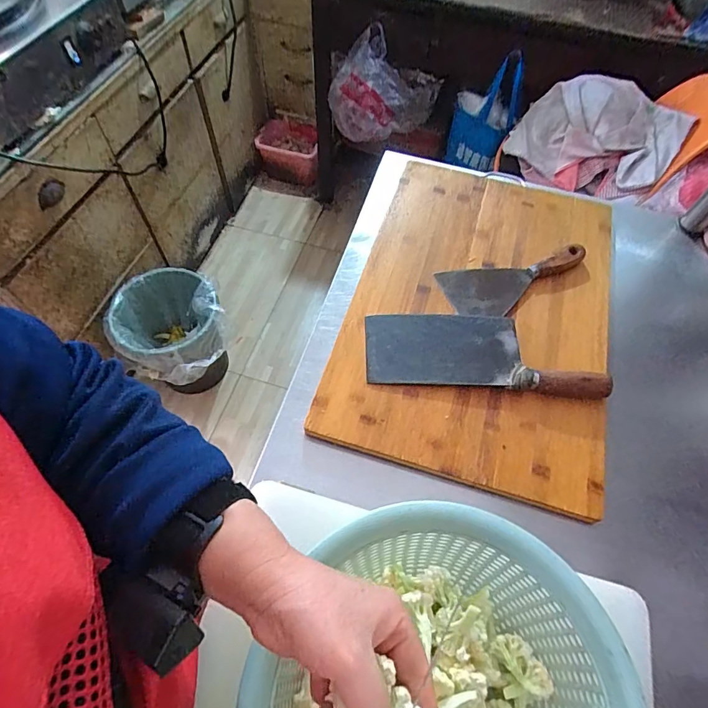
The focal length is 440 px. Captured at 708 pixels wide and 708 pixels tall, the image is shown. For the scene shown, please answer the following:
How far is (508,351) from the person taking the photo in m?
0.544

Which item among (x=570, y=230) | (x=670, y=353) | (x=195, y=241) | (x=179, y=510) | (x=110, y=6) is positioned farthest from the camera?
(x=195, y=241)

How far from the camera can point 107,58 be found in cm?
106.5

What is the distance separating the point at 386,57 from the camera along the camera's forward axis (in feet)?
3.910

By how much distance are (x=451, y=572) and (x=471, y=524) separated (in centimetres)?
7.6

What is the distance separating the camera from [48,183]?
0.922 m

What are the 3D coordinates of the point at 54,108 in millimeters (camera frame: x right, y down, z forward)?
(-614, -503, 910)

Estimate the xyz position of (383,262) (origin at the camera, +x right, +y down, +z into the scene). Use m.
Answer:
(0.042, -0.128, 0.624)

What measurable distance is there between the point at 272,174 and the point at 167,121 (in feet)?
2.062

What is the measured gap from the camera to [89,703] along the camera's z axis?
0.718ft

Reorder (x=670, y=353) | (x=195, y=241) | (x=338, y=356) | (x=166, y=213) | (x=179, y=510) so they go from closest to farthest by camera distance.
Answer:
(x=179, y=510) → (x=338, y=356) → (x=670, y=353) → (x=166, y=213) → (x=195, y=241)

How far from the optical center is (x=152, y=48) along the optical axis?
3.526 feet

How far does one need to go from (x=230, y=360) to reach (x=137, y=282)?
373mm

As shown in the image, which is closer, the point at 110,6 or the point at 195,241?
the point at 110,6

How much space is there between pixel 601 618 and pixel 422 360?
302mm

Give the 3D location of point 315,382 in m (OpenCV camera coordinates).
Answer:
(-0.047, 0.035, 0.550)

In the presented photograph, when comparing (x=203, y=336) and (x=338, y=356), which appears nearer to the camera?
(x=338, y=356)

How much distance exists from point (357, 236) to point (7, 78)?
764 millimetres

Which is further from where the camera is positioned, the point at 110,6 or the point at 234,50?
the point at 234,50

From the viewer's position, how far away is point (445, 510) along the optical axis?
14.56 inches

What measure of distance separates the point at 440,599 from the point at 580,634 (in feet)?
0.366

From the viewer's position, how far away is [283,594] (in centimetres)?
24.5

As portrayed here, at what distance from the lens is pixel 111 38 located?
1050 mm
